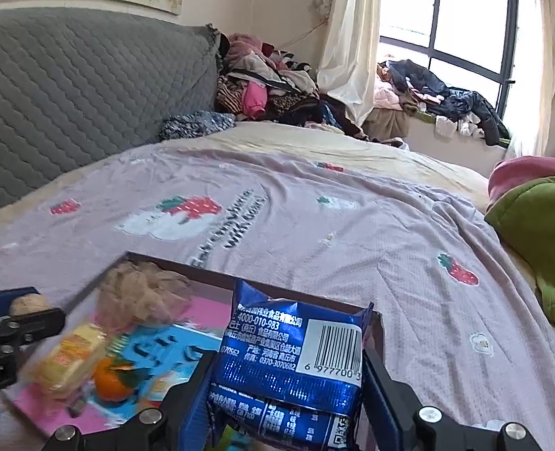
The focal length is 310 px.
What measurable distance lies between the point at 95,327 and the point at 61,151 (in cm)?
75.7

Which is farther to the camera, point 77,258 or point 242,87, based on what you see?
point 242,87

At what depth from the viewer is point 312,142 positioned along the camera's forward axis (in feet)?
3.94

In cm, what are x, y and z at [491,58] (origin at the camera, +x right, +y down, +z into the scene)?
(219.9, -193.1, 229.7)

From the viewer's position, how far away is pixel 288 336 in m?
0.10

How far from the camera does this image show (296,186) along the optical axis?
2.068 feet

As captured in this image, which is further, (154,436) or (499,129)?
(499,129)

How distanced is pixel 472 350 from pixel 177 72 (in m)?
1.46

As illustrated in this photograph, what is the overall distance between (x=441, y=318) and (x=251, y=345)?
299 millimetres

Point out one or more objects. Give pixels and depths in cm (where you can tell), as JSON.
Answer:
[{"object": "grey padded headboard", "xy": [22, 95]}, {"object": "blue snack packet", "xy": [294, 368], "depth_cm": 9.2}, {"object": "small orange", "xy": [114, 380], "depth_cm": 18.6}]

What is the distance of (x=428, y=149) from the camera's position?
7.748 ft

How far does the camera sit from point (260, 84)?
1688 mm

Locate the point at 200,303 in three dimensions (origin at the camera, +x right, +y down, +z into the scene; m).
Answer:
(-0.083, 0.081, 0.308)

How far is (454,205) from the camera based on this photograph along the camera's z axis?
637 mm

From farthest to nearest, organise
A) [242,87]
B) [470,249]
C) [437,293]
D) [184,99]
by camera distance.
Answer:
[242,87]
[184,99]
[470,249]
[437,293]

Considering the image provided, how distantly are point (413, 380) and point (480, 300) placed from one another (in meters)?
0.20

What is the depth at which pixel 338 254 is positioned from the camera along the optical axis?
418 mm

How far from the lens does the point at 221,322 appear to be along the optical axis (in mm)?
288
